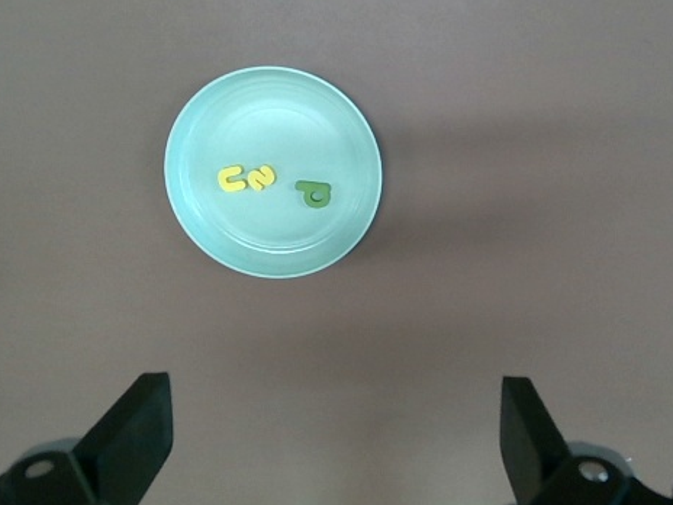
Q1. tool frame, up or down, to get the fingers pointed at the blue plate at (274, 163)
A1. up

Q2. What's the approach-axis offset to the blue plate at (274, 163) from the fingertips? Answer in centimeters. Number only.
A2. 38

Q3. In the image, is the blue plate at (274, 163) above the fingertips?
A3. yes

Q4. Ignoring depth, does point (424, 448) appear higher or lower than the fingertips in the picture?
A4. lower

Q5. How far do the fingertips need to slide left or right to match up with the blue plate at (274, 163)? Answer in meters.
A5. left: 0.08

